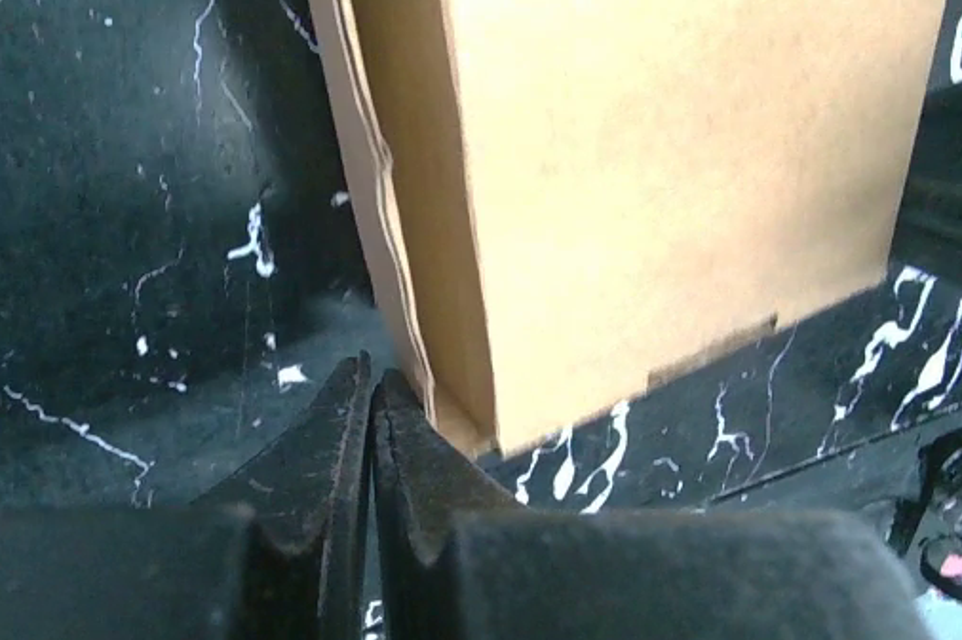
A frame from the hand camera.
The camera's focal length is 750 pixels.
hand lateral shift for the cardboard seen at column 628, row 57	36mm right
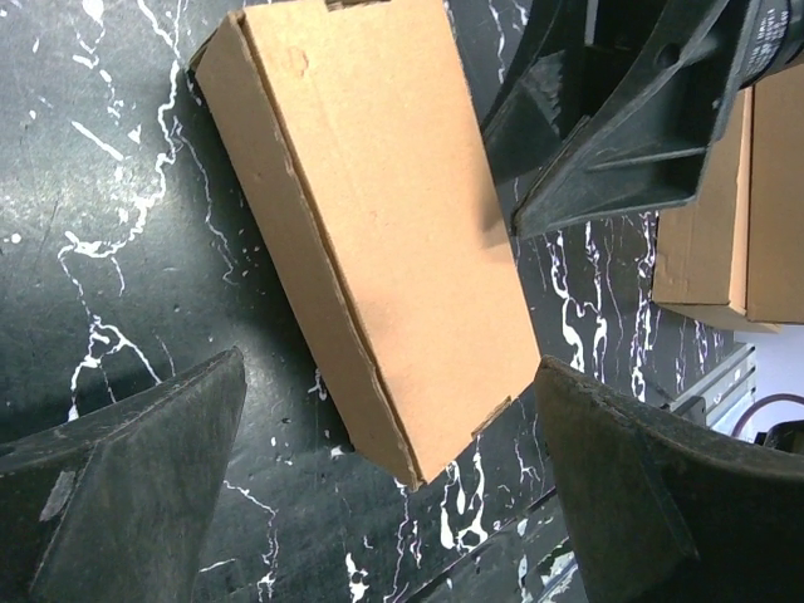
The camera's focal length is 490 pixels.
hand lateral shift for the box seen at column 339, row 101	17mm left
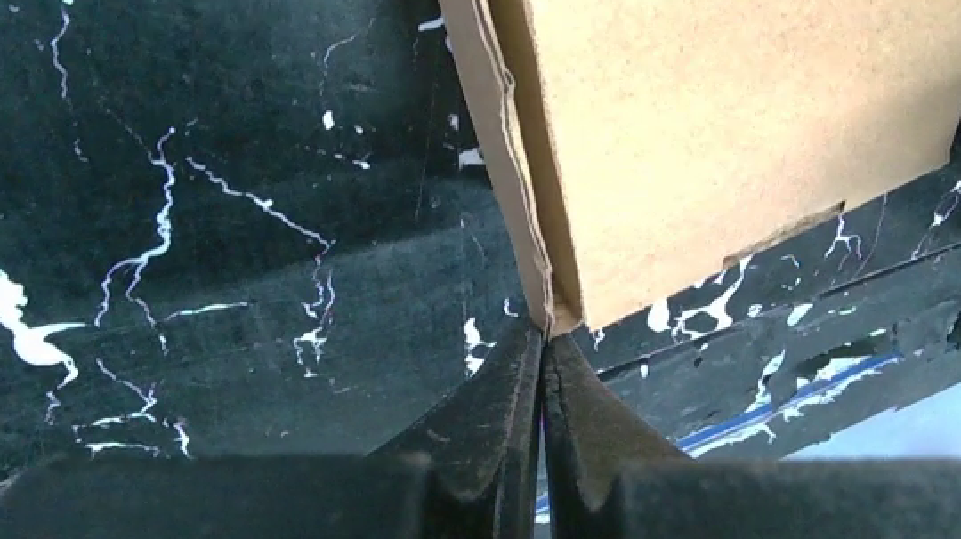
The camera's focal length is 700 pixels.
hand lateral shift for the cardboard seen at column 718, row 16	26mm right
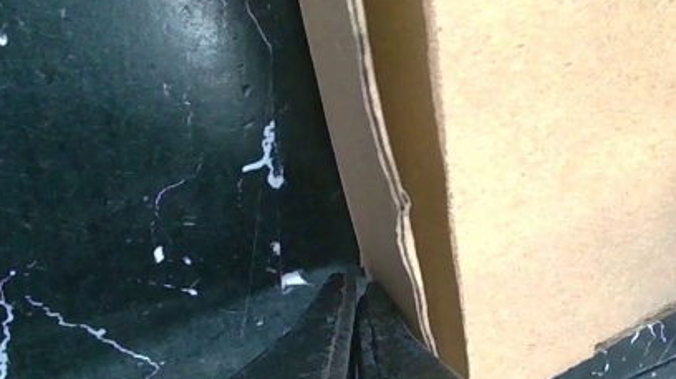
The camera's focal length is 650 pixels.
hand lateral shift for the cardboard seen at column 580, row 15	32mm right
